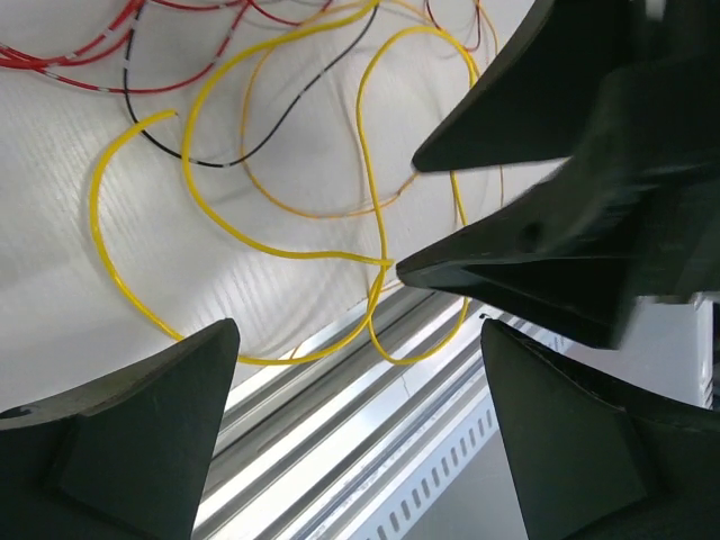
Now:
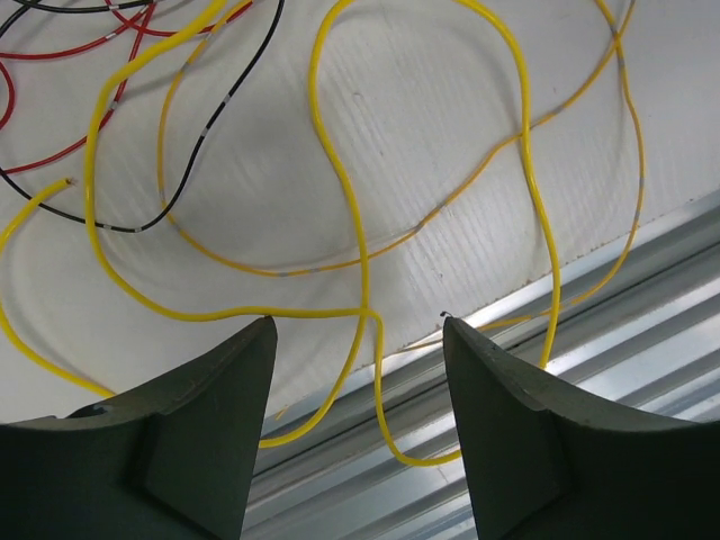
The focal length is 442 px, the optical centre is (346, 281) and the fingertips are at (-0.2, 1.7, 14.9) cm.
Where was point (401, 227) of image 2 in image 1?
[390, 191]
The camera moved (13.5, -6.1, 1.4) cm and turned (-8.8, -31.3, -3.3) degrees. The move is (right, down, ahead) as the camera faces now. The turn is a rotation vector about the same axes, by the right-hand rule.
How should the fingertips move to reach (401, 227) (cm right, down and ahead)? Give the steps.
In image 1: (390, 191)
Lens distortion: small
With the camera's turn undone = (390, 191) rotated by (8.8, 31.3, 3.3) degrees = (700, 94)
Disparity in x = 700 − 401 = 299 px
Pixels from centre = 700 − 346 = 354 px
Depth = (focal length × move right − pixels from centre × move ahead) / disparity = (442 × 13.5 − 354 × 1.4) / 299 = (5967 − 495.6) / 299 = 5471.4 / 299 = 18.3 cm
Right of the camera = (x − centre x) × depth / focal length = (401 − 346) × 18.3 / 442 = 2.3 cm
Down from the camera = (y − centre y) × depth / focal length = (227 − 281) × 18.3 / 442 = -2.2 cm
Offset = (right, down, depth) − fingertips = (2.3, -2.2, 18.3) − (-0.2, 1.7, 14.9) = (2.5, -3.9, 3.4) cm
Between the fingers? no
